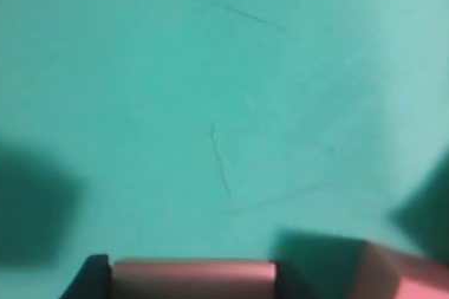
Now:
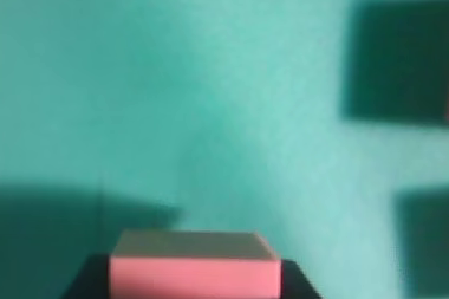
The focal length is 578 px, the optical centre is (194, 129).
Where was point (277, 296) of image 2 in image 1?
on the gripper
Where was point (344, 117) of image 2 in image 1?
out of view
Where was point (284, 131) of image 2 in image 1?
out of view
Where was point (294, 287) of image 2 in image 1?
on the gripper
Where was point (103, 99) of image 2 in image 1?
out of view
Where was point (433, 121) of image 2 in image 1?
out of view
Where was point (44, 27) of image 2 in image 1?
out of view
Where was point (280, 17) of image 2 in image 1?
out of view
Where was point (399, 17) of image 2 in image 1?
out of view
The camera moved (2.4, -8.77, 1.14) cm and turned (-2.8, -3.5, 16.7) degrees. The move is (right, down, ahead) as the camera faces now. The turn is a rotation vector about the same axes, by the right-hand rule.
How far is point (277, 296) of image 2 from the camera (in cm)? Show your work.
Same point in image 1: it moves with the camera, so can't triangulate
Depth ≈ 10.0 cm
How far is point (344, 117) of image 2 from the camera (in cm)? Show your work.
Same point in image 1: out of view, so can't triangulate
Depth ≈ 14.6 cm
